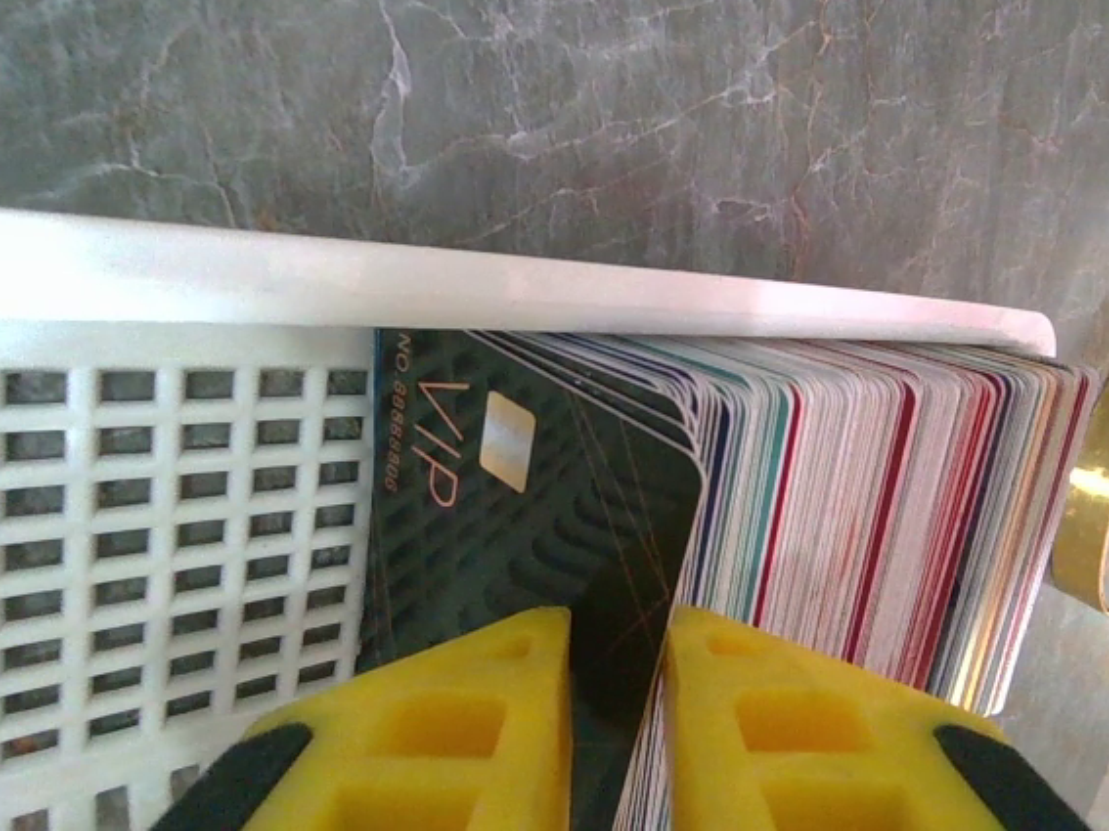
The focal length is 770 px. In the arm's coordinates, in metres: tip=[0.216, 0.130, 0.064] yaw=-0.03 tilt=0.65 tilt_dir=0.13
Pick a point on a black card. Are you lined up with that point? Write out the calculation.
Black card: pixel (534, 519)
Where the gripper would land if lowered straight down: (444, 477)
Gap right in the picture ≈ -0.005 m (as if seen from straight overhead; perspective puts the point's pixel right of the landing spot)
Gap up in the picture ≈ 0.015 m (as if seen from straight overhead; perspective puts the point's pixel below the landing spot)
Picture right, in the arm's axes = (cos(yaw), sin(yaw)) = (cos(-0.03), sin(-0.03)) = (1.000, -0.030)
Picture up, in the arm's axes = (-sin(yaw), cos(yaw)) = (0.030, 1.000)
Move = gap right * picture right + gap up * picture up = -0.005 * (1.000, -0.030) + 0.015 * (0.030, 1.000) = (-0.005, 0.015) m
Target = tip + move = (0.216, 0.130) + (-0.005, 0.015) = (0.211, 0.145) m
Distance to move = sqrt((-0.005)^2 + 0.015^2) = 0.016 m
Lined up (within 0.02 m)? 0.016 < 0.02, so yes
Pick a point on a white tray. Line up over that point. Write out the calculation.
White tray: pixel (163, 480)
Where the gripper would land if lowered straight down: (444, 477)
Gap right in the picture ≈ -0.040 m
Gap up in the picture ≈ 0.014 m
Picture right, in the arm's axes = (cos(yaw), sin(yaw)) = (cos(-0.03), sin(-0.03)) = (1.000, -0.030)
Picture up, in the arm's axes = (-sin(yaw), cos(yaw)) = (0.030, 1.000)
Move = gap right * picture right + gap up * picture up = -0.040 * (1.000, -0.030) + 0.014 * (0.030, 1.000) = (-0.040, 0.015) m
Target = tip + move = (0.216, 0.130) + (-0.040, 0.015) = (0.176, 0.145) m
Distance to move = sqrt((-0.040)^2 + 0.015^2) = 0.043 m
Lined up already (within 0.02 m)? 0.043 >= 0.02, so no
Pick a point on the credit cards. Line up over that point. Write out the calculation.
Credit cards: pixel (867, 480)
Where the gripper would land if lowered straight down: (444, 477)
Gap right in the picture ≈ 0.042 m
Gap up in the picture ≈ 0.010 m
Picture right, in the arm's axes = (cos(yaw), sin(yaw)) = (cos(-0.03), sin(-0.03)) = (1.000, -0.030)
Picture up, in the arm's axes = (-sin(yaw), cos(yaw)) = (0.030, 1.000)
Move = gap right * picture right + gap up * picture up = 0.042 * (1.000, -0.030) + 0.010 * (0.030, 1.000) = (0.042, 0.009) m
Target = tip + move = (0.216, 0.130) + (0.042, 0.009) = (0.258, 0.139) m
Distance to move = sqrt(0.042^2 + 0.009^2) = 0.043 m
Lined up already (within 0.02 m)? 0.043 >= 0.02, so no
